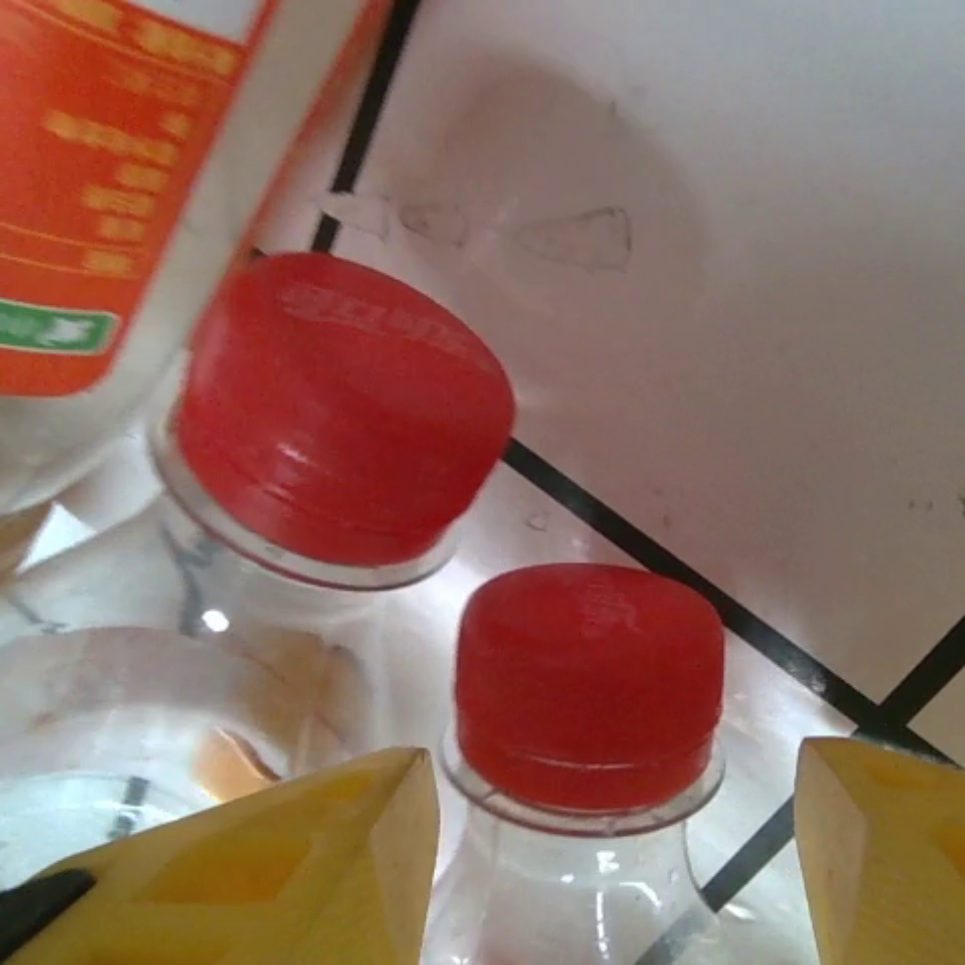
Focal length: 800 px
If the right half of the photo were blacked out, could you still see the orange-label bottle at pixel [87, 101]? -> Yes
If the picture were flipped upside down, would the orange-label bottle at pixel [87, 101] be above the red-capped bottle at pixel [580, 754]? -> No
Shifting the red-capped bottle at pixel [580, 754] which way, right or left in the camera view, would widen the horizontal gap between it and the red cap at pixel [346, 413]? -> Right
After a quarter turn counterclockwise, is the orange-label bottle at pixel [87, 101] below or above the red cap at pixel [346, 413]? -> Below
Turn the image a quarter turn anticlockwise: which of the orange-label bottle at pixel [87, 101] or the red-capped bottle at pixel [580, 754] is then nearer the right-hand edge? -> The red-capped bottle
